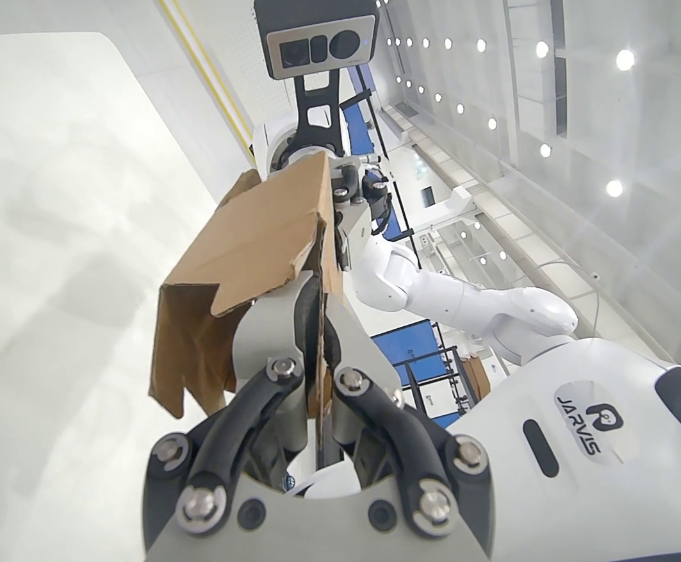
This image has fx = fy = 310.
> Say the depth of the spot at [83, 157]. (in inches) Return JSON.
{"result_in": 13.6}
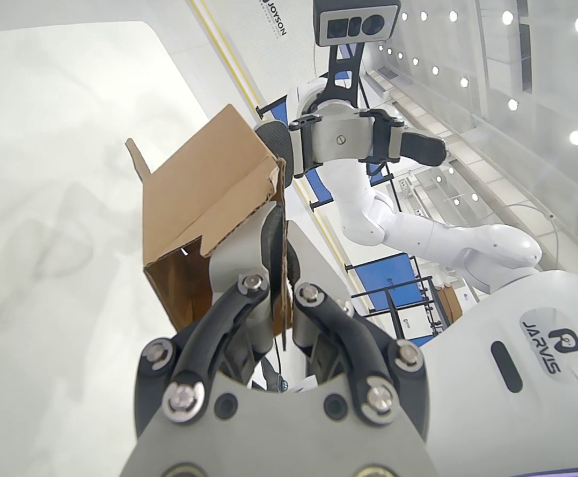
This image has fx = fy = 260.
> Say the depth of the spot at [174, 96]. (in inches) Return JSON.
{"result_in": 19.9}
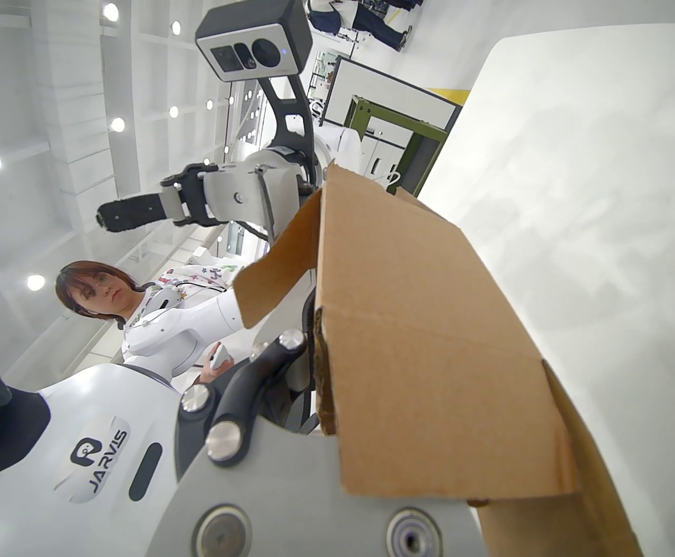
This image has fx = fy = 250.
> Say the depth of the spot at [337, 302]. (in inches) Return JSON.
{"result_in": 2.5}
